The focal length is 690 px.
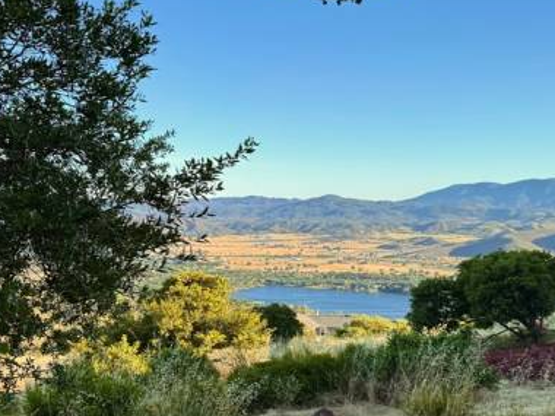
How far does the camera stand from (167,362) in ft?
21.7

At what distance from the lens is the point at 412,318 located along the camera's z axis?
19277 millimetres

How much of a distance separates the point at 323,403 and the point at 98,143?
18.8ft

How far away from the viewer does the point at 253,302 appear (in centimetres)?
2161

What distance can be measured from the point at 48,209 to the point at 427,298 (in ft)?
57.3

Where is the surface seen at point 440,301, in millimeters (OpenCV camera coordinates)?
(4252, 2509, 19090)

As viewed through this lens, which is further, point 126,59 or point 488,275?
point 488,275

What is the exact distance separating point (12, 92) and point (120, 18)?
0.65 meters

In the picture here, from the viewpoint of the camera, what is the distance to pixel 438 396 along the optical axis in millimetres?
6579

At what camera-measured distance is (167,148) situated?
360cm

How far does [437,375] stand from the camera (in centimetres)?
715

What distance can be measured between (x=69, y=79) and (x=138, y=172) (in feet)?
1.77

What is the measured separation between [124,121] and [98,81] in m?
0.22

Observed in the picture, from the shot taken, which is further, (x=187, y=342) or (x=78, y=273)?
(x=187, y=342)

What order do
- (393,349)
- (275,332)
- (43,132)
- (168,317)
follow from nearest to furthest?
(43,132) < (393,349) < (168,317) < (275,332)

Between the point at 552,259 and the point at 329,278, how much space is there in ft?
171

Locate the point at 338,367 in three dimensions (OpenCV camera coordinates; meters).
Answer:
(0.74, 1.99, 8.75)

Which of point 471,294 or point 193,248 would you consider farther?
point 471,294

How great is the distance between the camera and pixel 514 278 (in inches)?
668

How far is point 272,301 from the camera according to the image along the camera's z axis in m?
22.6

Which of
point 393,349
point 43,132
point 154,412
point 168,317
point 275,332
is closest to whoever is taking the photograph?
point 43,132

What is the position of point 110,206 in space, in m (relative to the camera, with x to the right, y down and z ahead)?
(-0.77, -0.01, 3.14)

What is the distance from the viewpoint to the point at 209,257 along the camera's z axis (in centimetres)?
340
